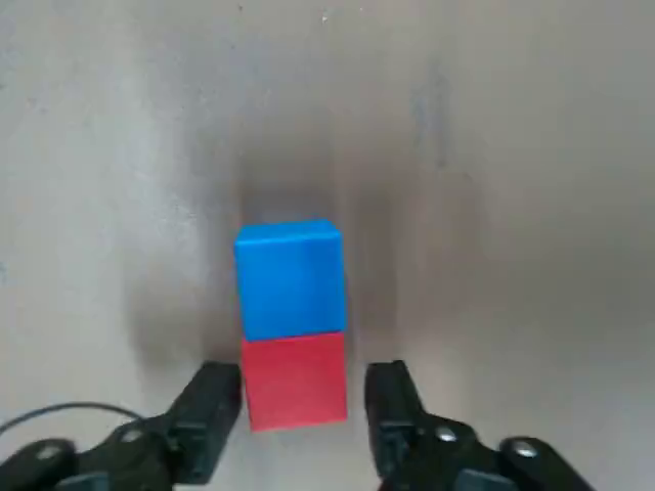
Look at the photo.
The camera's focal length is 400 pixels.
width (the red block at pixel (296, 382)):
3 cm
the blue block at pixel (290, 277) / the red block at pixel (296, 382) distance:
4 cm
